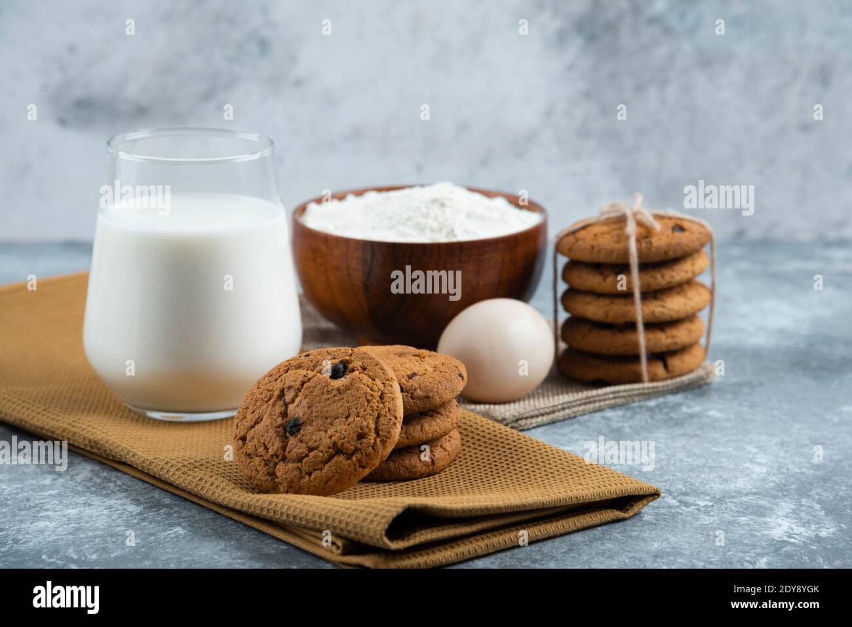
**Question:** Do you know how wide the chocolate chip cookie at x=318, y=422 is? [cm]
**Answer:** 7.2 centimetres

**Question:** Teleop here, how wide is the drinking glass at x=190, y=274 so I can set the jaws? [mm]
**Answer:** 90 millimetres

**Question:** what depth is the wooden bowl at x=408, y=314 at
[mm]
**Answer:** 771 millimetres

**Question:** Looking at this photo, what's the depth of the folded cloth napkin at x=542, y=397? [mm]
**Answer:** 736 millimetres

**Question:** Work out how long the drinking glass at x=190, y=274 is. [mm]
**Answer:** 128 millimetres

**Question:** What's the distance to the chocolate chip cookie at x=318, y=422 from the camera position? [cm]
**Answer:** 61.2 centimetres

